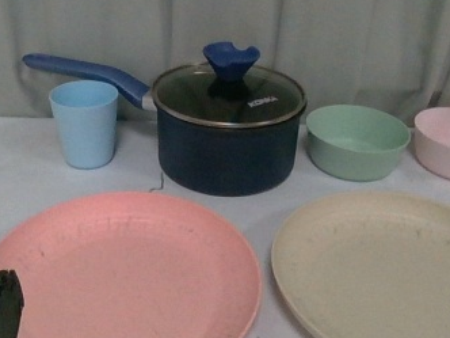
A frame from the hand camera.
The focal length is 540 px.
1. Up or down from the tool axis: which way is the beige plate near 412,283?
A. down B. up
A
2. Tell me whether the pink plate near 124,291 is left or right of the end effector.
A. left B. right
A
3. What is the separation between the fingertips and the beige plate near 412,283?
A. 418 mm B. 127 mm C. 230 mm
A
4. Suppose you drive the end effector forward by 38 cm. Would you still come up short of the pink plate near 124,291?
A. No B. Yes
A
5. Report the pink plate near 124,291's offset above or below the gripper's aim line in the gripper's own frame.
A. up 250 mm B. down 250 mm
B
